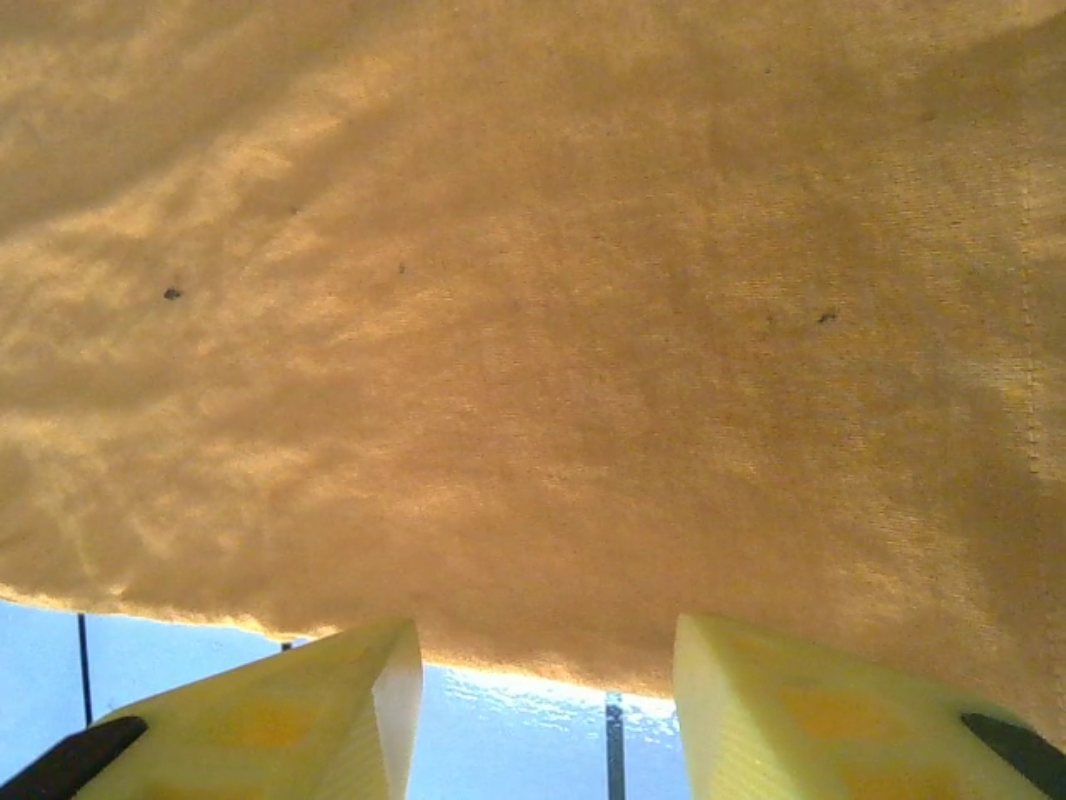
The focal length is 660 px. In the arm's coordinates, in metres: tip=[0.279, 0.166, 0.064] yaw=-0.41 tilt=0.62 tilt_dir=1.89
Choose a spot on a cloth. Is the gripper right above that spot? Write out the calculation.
Cloth: pixel (542, 329)
Going straight down, the gripper lands at: (651, 563)
Gap right in the picture ≈ -0.024 m
Gap up in the picture ≈ 0.051 m
Picture right, in the arm's axes = (cos(yaw), sin(yaw)) = (cos(-0.41), sin(-0.41)) = (0.917, -0.399)
Picture up, in the arm's axes = (-sin(yaw), cos(yaw)) = (0.399, 0.917)
Move = gap right * picture right + gap up * picture up = -0.024 * (0.917, -0.399) + 0.051 * (0.399, 0.917) = (-0.002, 0.056) m
Target = tip + move = (0.279, 0.166) + (-0.002, 0.056) = (0.277, 0.222) m
Length of the move = sqrt((-0.002)^2 + 0.056^2) = 0.056 m
Lined up (within 0.02 m)? 0.056 >= 0.02, so no
